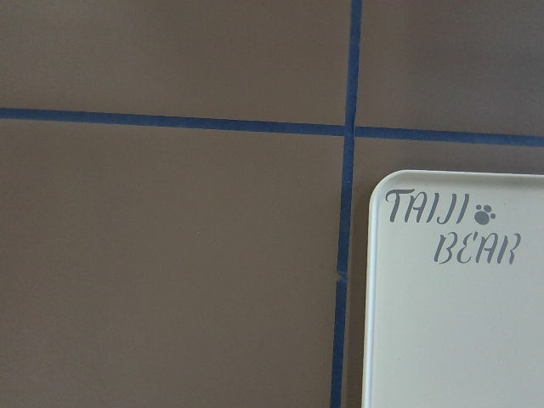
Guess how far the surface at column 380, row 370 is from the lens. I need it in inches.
14.4 in

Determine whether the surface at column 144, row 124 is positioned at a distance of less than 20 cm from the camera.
no

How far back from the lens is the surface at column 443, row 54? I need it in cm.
36.8 cm

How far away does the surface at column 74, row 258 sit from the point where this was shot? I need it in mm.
366 mm

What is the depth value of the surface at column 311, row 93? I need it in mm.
367 mm

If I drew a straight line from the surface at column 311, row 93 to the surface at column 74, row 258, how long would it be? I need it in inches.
10.6 in

